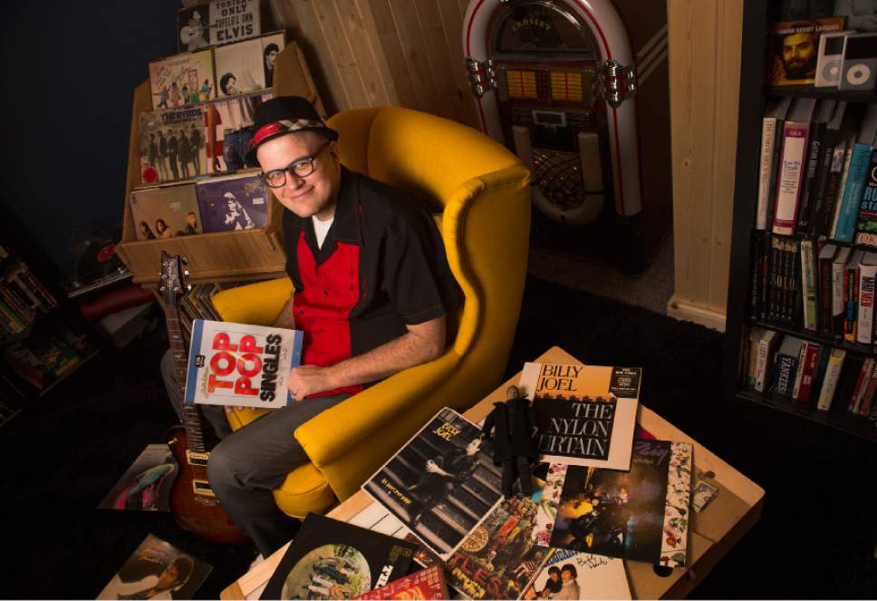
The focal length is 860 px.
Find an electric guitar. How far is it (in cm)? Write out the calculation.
Pixel: (189, 433)
Endpoints: (162, 251), (206, 539)
Size in pixels = √((206 - 162)² + (539 - 251)²) = 291 px
Real size ≈ 85.8 cm
Depth = focal length · real size / size in pixels = 860 · 85.8 / 291 = 253.6 cm
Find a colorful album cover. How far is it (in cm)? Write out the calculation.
Pixel: (438, 481)
Endpoints: (417, 536), (464, 418)
Size in pixels = √((464 - 417)² + (536 - 418)²) = 127 px
Real size ≈ 29.0 cm
Depth = focal length · real size / size in pixels = 860 · 29.0 / 127 = 196.4 cm
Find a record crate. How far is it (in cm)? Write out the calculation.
Pixel: (214, 245)
Endpoints: (156, 285), (299, 49)
Size in pixels = √((299 - 156)² + (285 - 49)²) = 276 px
Real size ≈ 100.4 cm
Depth = focal length · real size / size in pixels = 860 · 100.4 / 276 = 312.8 cm
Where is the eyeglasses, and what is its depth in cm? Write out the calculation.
Pixel: (293, 169)
Endpoints: (265, 183), (331, 142)
Size in pixels = √((331 - 265)² + (183 - 142)²) = 78 px
Real size ≈ 18.6 cm
Depth = focal length · real size / size in pixels = 860 · 18.6 / 78 = 205.1 cm
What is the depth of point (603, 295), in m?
3.111
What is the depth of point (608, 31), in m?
2.485
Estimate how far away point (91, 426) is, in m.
3.191
